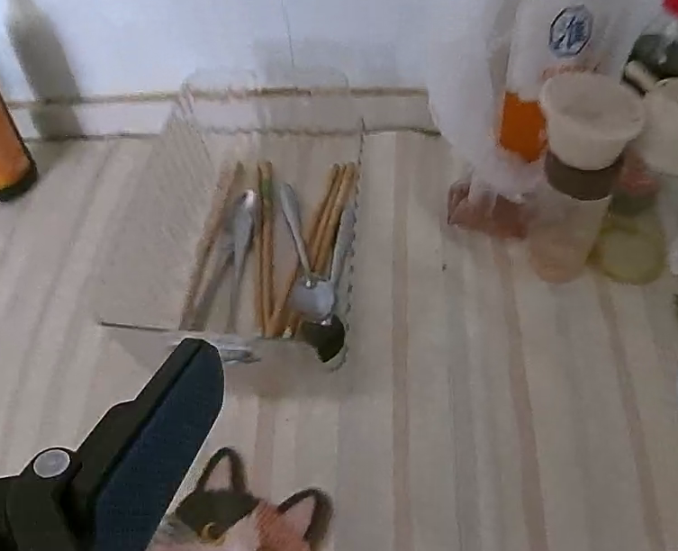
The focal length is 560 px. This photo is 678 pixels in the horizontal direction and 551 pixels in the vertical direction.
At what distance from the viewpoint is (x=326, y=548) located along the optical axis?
336mm

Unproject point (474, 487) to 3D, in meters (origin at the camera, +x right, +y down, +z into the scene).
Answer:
(0.085, 0.146, 0.349)

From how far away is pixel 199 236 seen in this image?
49.6cm

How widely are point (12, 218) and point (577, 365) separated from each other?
1.870 ft

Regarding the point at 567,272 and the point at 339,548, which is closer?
the point at 339,548

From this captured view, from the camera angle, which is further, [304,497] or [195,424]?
[304,497]

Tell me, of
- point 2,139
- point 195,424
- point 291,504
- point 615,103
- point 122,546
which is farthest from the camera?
point 2,139

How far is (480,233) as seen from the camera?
1.546 ft

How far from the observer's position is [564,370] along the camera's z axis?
1.280 feet

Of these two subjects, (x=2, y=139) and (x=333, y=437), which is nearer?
(x=333, y=437)

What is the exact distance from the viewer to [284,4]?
45.9 cm

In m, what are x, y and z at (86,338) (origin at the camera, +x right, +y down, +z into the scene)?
(-0.219, 0.060, 0.444)

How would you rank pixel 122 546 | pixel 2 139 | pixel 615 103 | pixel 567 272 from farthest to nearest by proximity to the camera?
pixel 2 139, pixel 567 272, pixel 615 103, pixel 122 546

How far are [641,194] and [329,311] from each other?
0.839ft

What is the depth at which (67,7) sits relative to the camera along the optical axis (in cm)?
47.3

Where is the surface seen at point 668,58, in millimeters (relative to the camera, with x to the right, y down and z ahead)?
(242, -158, 337)

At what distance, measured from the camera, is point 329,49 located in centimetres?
49.4

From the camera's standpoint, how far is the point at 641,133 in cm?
32.2

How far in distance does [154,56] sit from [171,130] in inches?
5.89

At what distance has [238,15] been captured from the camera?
472 mm

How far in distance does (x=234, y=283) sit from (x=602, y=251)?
1.031ft

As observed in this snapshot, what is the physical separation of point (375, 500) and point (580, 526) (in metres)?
0.137

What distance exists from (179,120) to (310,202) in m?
0.142
